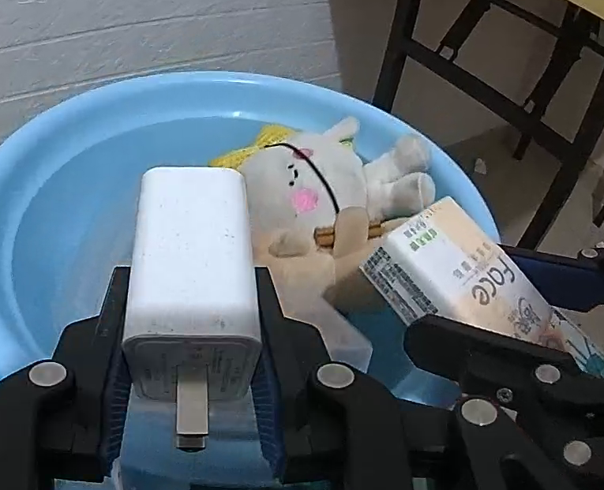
Prompt: When you look at this picture and think about how far things are from the camera, which would you say is nearer, the point at column 523, row 289 or the point at column 235, row 355?
Response: The point at column 235, row 355.

Prompt: Say the depth of the point at column 481, row 128. A rough figure will do. Say it as you would aloud.
Response: One thousand four hundred sixty-six millimetres.

Prompt: How far away from the viewer does the point at column 30, row 208 sit? A rough figure will do. Say it as you would aloud.
Response: Two hundred seventeen millimetres.

Prompt: I need to know which is nearer the camera, the point at column 446, row 284 or the point at column 163, row 217.
Response: The point at column 163, row 217.

Prompt: Camera-to-point at column 531, row 42 range? A rough figure will do. Say it as you would aloud.
Response: One thousand two hundred seventy-nine millimetres.

